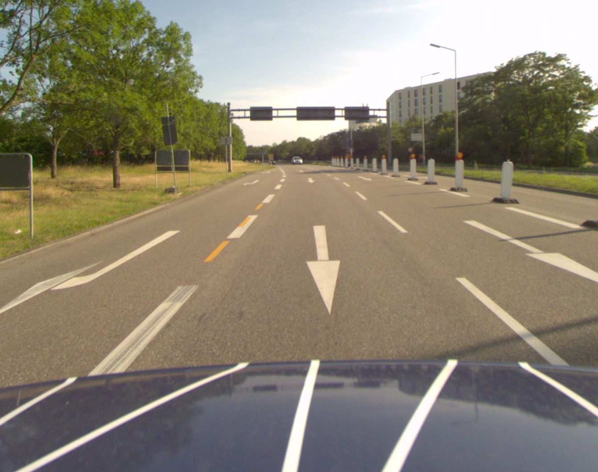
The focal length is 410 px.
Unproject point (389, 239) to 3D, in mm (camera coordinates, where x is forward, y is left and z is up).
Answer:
(7949, -1779, -39)

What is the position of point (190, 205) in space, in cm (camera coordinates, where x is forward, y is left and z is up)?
(1526, 397, 119)

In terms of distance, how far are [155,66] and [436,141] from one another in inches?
2080

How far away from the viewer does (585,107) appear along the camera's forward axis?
40307 mm

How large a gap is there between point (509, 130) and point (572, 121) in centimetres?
902

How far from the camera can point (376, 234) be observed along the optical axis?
8.50 meters

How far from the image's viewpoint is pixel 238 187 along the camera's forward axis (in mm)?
22825

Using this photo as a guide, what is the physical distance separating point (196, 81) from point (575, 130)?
135 feet

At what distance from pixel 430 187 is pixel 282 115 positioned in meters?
27.3

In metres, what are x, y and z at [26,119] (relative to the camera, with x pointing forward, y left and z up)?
(23.65, 15.99, 6.86)

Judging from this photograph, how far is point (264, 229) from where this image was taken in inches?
377

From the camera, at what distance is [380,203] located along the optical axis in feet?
43.3

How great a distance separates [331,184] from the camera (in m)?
22.6

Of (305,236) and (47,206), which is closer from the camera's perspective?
(305,236)

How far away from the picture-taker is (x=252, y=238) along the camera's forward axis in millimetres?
8727

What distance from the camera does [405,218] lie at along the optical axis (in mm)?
10264

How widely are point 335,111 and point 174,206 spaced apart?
31.4 metres

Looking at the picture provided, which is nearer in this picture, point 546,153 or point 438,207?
point 438,207

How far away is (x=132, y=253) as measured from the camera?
7864 millimetres

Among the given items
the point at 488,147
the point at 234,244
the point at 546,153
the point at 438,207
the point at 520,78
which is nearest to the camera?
the point at 234,244

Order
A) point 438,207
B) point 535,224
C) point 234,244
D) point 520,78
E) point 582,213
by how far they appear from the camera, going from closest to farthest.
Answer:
1. point 234,244
2. point 535,224
3. point 582,213
4. point 438,207
5. point 520,78

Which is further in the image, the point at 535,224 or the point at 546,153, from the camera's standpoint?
the point at 546,153

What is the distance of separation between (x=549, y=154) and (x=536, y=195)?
30451 mm
